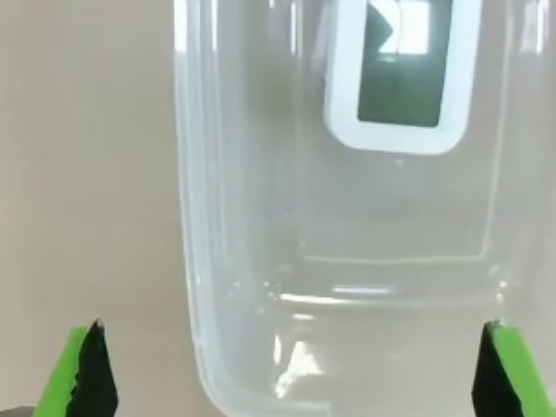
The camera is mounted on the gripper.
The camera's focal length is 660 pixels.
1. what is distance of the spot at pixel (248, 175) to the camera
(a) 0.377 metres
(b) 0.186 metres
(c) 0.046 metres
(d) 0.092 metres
a
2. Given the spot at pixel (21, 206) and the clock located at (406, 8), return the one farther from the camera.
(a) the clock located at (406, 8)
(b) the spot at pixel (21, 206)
b
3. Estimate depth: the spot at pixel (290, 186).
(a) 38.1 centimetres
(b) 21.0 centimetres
a
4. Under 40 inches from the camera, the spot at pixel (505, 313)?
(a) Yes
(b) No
a
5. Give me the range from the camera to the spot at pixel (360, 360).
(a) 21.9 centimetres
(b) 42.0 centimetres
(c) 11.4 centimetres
b
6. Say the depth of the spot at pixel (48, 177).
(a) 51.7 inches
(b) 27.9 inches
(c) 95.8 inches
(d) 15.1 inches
d
